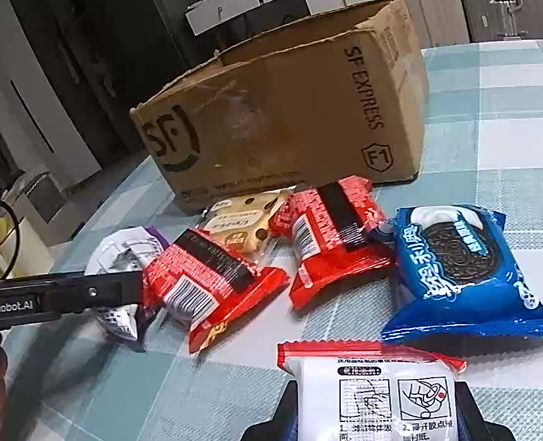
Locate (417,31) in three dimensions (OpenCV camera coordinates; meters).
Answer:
(0.557, -0.848, 1.458)

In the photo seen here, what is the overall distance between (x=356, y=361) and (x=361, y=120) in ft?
0.494

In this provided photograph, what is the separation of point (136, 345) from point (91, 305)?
0.158 ft

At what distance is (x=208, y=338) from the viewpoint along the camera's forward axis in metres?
0.184

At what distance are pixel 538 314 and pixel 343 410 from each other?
78 millimetres

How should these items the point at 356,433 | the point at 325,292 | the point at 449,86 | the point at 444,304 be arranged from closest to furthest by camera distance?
the point at 356,433 < the point at 444,304 < the point at 325,292 < the point at 449,86

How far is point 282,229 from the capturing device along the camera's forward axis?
22.3 cm

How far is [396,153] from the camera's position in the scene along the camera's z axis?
0.720ft

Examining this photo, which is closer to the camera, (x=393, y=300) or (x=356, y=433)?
(x=356, y=433)

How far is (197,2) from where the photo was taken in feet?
5.671

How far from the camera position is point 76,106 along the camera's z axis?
101.74 inches

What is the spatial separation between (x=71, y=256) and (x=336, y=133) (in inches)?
14.88

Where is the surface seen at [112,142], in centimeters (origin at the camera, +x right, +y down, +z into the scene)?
(-120.9, -61.7, 271.4)

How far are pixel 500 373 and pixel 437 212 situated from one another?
2.68 inches

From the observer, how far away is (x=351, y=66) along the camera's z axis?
19.3cm

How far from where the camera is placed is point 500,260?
0.398ft

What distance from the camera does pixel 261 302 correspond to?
0.205m

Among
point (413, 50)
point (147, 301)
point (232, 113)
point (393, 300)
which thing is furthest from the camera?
point (413, 50)

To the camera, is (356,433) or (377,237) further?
(377,237)

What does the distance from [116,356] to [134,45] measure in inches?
88.15

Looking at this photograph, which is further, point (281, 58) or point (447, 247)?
point (281, 58)

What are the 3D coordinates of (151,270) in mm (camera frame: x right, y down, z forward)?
(-69, 25, 211)

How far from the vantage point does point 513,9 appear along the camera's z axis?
117.8 centimetres
